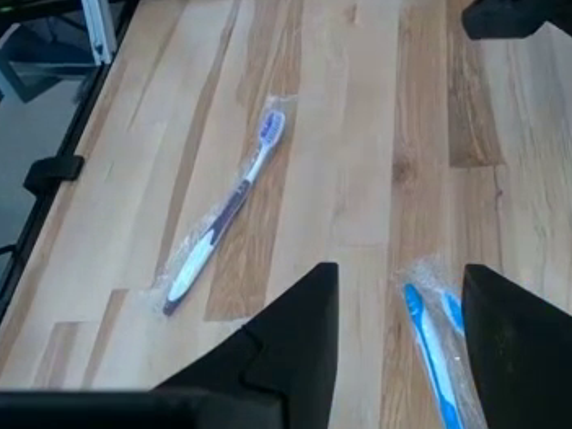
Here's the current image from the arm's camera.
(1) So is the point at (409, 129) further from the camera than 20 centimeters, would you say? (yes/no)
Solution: Yes.
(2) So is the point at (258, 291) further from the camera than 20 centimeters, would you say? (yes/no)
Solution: Yes.
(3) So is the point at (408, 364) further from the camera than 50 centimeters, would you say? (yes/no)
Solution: No.
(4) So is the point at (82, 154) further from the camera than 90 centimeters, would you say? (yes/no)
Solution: No.
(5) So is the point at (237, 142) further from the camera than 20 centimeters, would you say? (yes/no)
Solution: Yes.
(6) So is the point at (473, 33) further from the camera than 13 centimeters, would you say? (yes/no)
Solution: Yes.
